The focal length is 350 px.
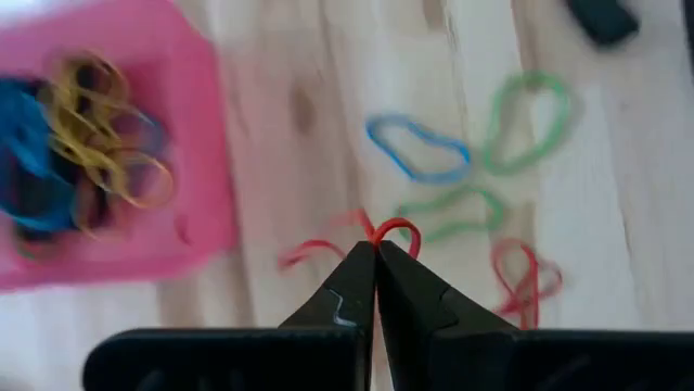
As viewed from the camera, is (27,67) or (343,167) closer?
(343,167)

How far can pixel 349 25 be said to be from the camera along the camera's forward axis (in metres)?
0.255

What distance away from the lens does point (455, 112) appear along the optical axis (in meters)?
0.241

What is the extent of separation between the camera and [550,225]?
0.229 m

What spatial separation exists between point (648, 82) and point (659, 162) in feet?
0.165

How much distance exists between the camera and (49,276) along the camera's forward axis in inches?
12.42

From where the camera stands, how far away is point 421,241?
0.804 ft

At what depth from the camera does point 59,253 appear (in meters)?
0.312

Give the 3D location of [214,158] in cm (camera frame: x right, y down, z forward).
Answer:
(-10.8, -3.2, 27.9)

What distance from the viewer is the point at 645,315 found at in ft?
0.714

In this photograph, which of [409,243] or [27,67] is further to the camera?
[27,67]

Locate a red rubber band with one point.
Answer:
[382, 230]

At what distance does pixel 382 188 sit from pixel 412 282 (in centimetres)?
17.7

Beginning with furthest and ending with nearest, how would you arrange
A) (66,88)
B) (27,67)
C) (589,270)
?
(27,67), (66,88), (589,270)

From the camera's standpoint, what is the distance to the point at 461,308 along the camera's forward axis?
0.065 metres

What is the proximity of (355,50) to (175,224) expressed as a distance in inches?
7.82

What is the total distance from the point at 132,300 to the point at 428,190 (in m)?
0.264

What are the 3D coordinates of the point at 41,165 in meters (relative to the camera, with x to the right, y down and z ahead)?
(-0.242, -0.026, 0.273)
